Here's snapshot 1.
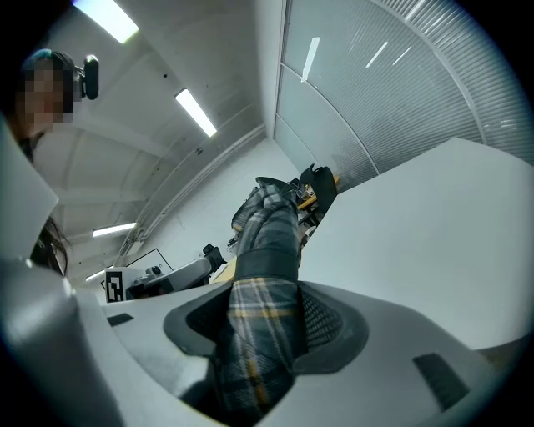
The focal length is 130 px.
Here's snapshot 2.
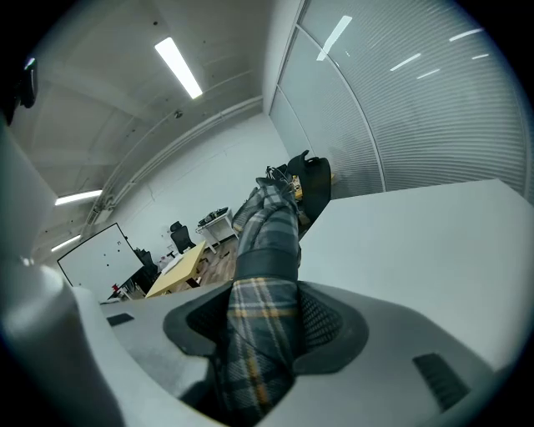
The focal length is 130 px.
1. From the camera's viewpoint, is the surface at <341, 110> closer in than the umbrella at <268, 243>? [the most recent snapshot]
no
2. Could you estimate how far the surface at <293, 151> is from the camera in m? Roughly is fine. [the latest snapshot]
2.3 m
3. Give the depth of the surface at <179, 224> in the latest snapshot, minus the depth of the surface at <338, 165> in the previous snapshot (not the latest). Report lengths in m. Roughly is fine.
0.9 m
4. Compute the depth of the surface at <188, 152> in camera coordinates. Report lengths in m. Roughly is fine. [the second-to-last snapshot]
2.9 m
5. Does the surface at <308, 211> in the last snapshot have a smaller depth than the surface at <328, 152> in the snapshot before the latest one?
yes
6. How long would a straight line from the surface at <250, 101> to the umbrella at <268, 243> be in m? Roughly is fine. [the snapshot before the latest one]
3.5 m
